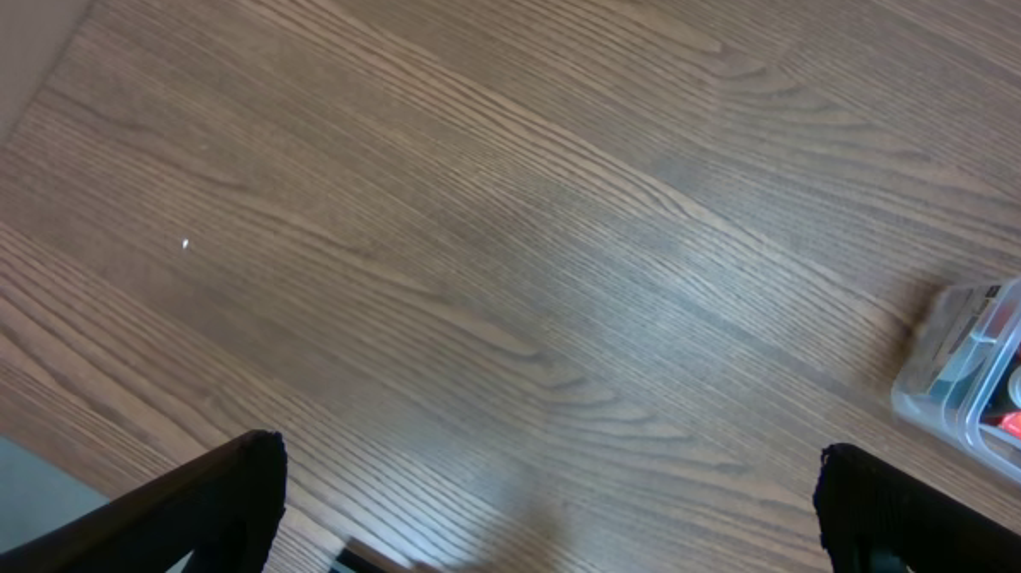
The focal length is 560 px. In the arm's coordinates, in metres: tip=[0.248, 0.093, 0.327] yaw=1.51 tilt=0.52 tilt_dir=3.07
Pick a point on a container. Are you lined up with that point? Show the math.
Container: at (975, 327)
Spot straight below the gripper: (545, 339)
Gap right in the image ≈ 0.285 m
Gap up in the image ≈ 0.014 m
Image right, in the arm's axes = (cos(yaw), sin(yaw)) = (cos(1.51), sin(1.51)) = (0.061, 0.998)
Image up, in the arm's axes = (-sin(yaw), cos(yaw)) = (-0.998, 0.061)
Move = gap right · image right + gap up · image up = 0.285 · (0.061, 0.998) + 0.014 · (-0.998, 0.061) = (0.003, 0.285) m
Goal = tip + move = (0.248, 0.093) + (0.003, 0.285) = (0.251, 0.378) m
Distance to move = √(0.003² + 0.285²) = 0.285 m
Lined up (within 0.02 m)? 0.285 ≥ 0.02, so no
